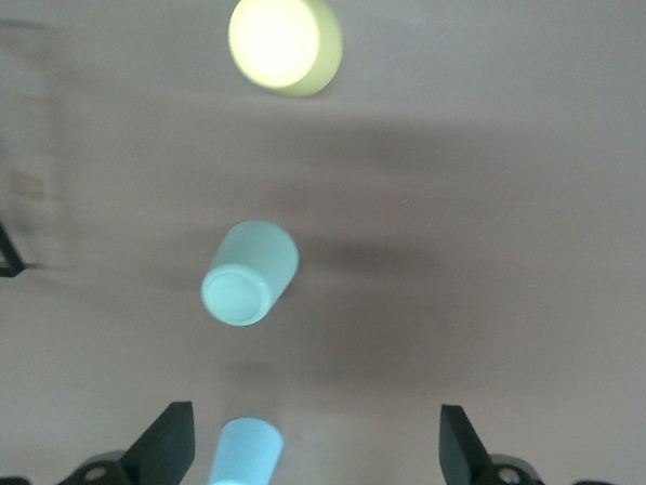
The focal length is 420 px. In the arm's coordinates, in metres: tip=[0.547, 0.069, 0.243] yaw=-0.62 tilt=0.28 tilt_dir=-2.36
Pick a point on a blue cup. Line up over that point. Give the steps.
Blue cup: pixel (253, 267)
Where the gripper would land: (347, 223)
Offset right in the image ~ -0.070 m
Offset up in the image ~ -0.013 m
Image right, in the arm's axes = (cos(yaw), sin(yaw)) = (cos(-0.62), sin(-0.62)) = (0.814, -0.581)
Image up, in the arm's axes = (-sin(yaw), cos(yaw)) = (0.581, 0.814)
Move = offset right * image right + offset up * image up = -0.070 * (0.814, -0.581) + (-0.013) * (0.581, 0.814) = (-0.065, 0.030) m
New position = tip + move = (0.547, 0.069) + (-0.065, 0.030) = (0.482, 0.099) m
Distance to move = sqrt((-0.065)**2 + 0.030**2) = 0.072 m
Lined up before moving (within 0.02 m)? 0.072 >= 0.02, so no
